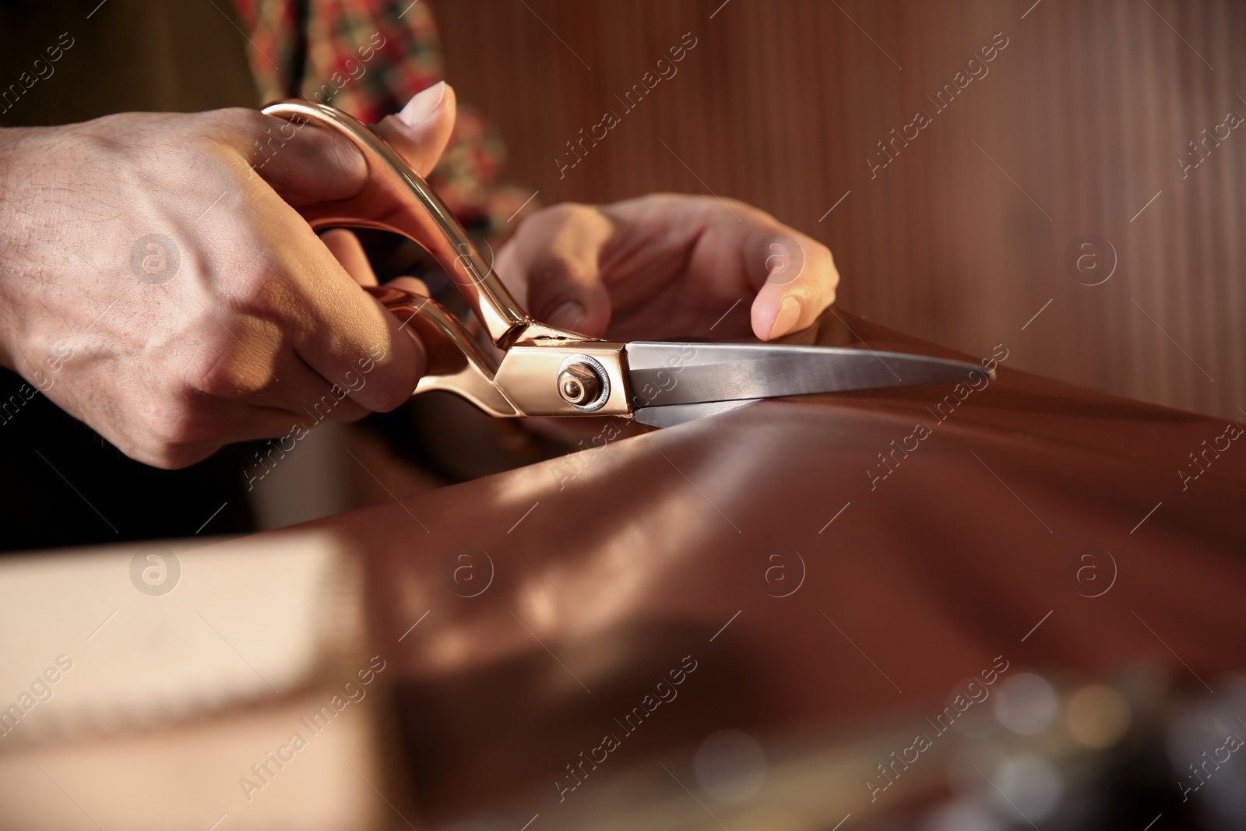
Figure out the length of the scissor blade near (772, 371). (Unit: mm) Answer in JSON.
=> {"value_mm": 102}
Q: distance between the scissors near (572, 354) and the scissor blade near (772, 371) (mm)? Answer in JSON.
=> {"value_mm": 63}
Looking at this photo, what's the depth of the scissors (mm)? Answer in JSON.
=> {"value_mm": 347}
